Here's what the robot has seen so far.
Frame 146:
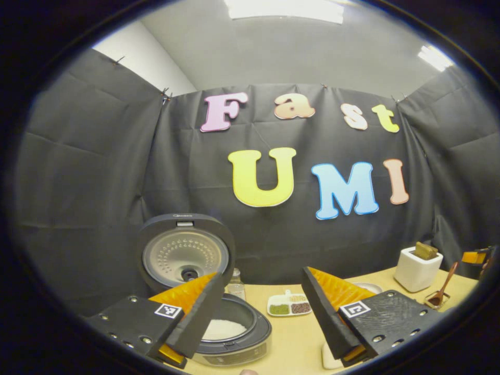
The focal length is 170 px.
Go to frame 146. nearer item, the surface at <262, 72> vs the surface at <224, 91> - the surface at <224, 91>
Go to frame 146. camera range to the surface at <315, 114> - 35.6 inches
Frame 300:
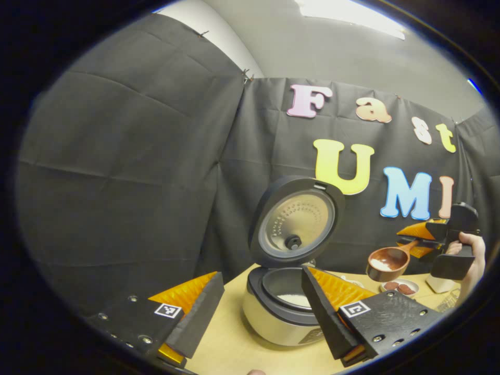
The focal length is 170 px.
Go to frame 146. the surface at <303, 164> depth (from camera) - 33.9 inches
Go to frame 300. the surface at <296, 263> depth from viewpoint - 16.8 inches
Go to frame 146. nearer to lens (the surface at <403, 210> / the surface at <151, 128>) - the surface at <403, 210>
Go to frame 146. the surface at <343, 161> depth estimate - 32.5 inches
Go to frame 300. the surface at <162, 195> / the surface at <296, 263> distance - 23.6 inches
